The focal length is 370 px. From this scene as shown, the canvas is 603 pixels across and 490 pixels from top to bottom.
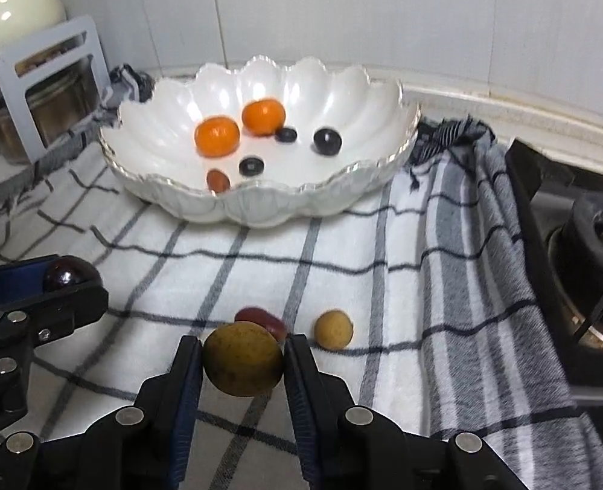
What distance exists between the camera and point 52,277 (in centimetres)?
13.5

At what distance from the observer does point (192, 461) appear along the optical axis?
157 mm

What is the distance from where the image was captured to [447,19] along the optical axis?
0.346 m

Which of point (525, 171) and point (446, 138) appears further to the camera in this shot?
point (446, 138)

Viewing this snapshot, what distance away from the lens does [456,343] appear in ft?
0.636

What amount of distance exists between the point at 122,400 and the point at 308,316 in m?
0.122

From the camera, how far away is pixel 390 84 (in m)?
0.343

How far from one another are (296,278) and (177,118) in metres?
0.242

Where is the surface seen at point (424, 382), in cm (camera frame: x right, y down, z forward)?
(7.0, 7.4, 18.8)

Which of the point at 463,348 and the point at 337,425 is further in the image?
the point at 463,348

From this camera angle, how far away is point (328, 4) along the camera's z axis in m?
0.368

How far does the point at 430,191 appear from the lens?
1.008 feet

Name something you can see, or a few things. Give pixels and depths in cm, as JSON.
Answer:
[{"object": "yellow-brown round fruit", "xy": [242, 357], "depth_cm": 11.2}]

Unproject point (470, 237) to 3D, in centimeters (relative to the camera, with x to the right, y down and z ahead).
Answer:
(12.9, -0.6, 26.2)

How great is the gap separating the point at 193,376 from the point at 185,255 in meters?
0.180

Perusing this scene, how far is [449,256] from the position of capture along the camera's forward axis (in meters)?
0.241

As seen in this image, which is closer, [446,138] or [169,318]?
[169,318]

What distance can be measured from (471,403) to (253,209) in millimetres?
170
